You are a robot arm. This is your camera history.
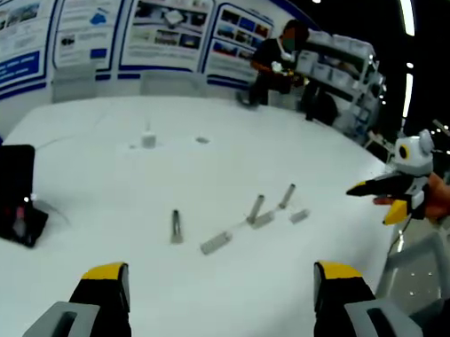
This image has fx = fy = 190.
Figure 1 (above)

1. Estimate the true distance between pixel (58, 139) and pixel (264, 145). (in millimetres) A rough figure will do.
670 mm
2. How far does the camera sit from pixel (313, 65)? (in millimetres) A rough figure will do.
About 2272 mm from the camera.
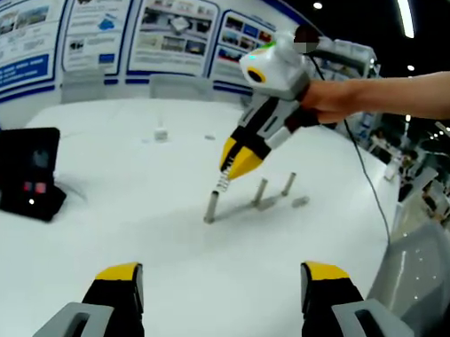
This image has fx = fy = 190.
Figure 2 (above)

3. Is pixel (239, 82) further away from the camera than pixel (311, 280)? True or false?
true
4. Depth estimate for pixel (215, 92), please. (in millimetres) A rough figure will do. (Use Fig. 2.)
Estimated at 2395 mm.
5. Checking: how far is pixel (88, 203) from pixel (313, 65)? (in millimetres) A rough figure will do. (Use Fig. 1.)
approx 2988 mm
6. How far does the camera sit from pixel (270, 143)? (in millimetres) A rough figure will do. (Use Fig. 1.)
I'd estimate 685 mm.
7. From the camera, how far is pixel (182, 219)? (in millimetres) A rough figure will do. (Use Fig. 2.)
Looks like 282 mm.
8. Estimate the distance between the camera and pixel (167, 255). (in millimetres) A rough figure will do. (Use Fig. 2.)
Maybe 219 mm.
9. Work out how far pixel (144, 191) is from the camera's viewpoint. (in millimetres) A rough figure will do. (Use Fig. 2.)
313 mm or so.
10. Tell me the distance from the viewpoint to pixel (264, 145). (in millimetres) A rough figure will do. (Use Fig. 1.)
It's roughly 656 mm from the lens.
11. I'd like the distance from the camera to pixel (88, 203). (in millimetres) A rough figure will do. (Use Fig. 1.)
Close to 254 mm.
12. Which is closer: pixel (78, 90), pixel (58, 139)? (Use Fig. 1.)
Pixel (58, 139) is closer to the camera.
